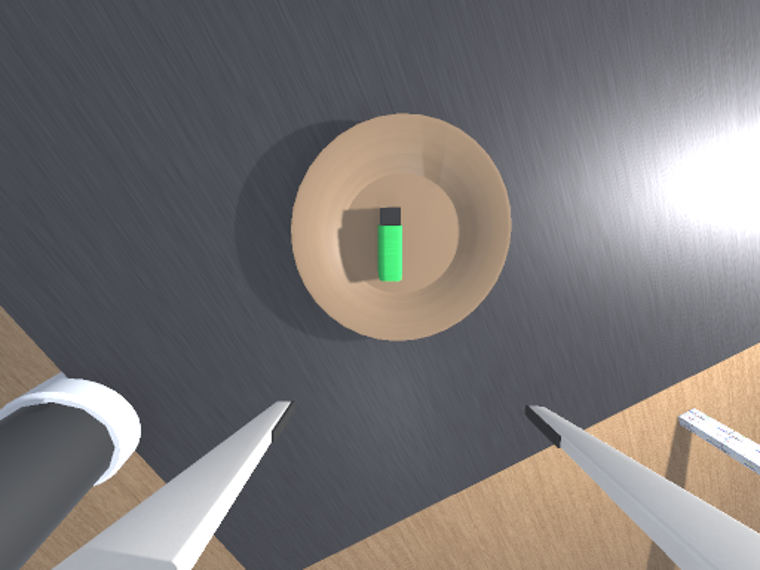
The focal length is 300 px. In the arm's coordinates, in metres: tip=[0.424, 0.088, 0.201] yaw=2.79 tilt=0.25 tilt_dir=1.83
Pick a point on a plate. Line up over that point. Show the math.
Plate: at (434, 220)
Where the gripper would land: (379, 323)
Error right in the image ≈ 0.043 m
Error up in the image ≈ 0.081 m
Image right, in the arm's axes = (cos(yaw), sin(yaw)) = (cos(2.79), sin(2.79)) = (-0.939, 0.344)
Image up, in the arm's axes = (-sin(yaw), cos(yaw)) = (-0.344, -0.939)
Move = error right × image right + error up × image up = 0.043 × (-0.939, 0.344) + 0.081 × (-0.344, -0.939) = (-0.068, -0.061) m
Goal = tip + move = (0.424, 0.088) + (-0.068, -0.061) = (0.356, 0.027) m
Distance to move = √((-0.068)² + (-0.061)²) = 0.091 m
Lined up already (within 0.02 m)? 0.091 ≥ 0.02, so no
